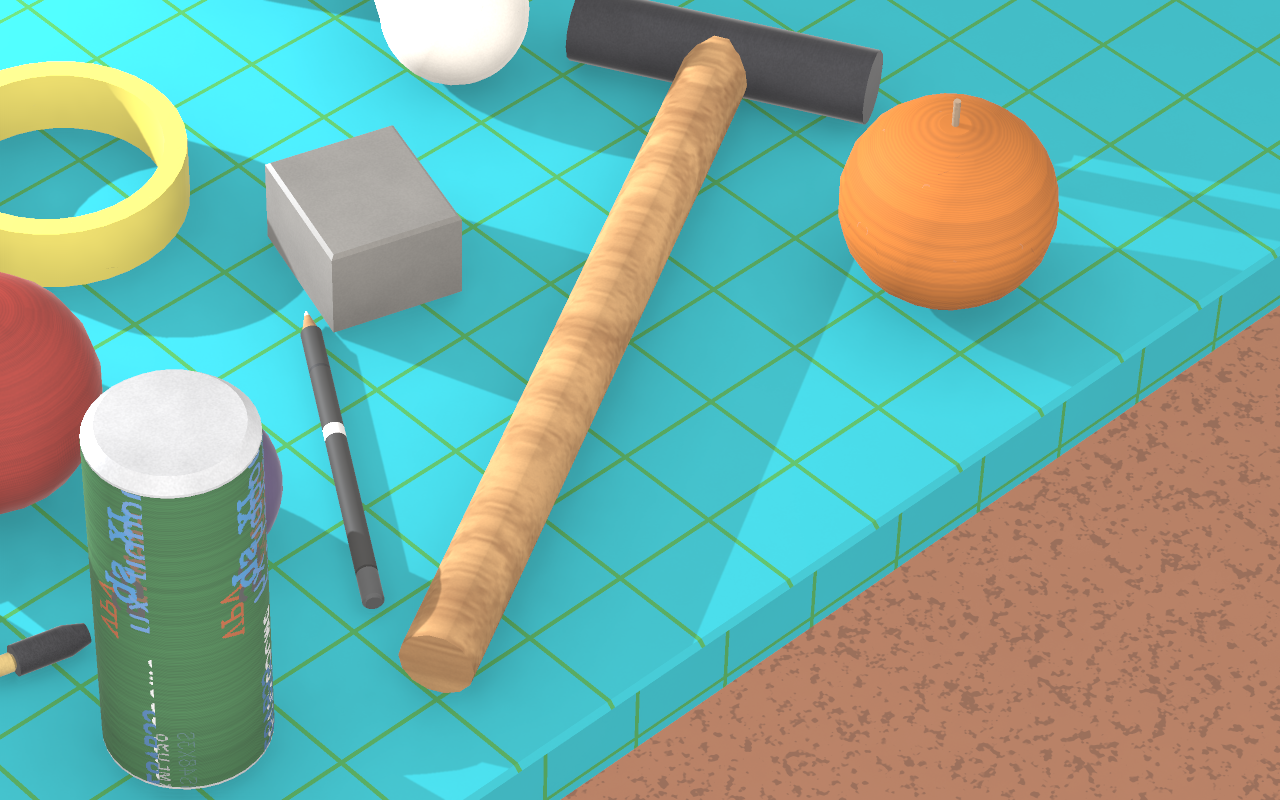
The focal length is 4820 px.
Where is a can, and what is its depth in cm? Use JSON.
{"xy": [179, 577], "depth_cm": 140.9}
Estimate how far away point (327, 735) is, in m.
1.50
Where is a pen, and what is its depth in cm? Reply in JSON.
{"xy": [341, 465], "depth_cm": 157.2}
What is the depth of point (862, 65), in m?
1.70
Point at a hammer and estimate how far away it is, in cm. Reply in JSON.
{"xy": [617, 284], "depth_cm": 161.3}
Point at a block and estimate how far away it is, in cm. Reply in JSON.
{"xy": [364, 228], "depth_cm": 161.5}
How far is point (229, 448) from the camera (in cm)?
139.5
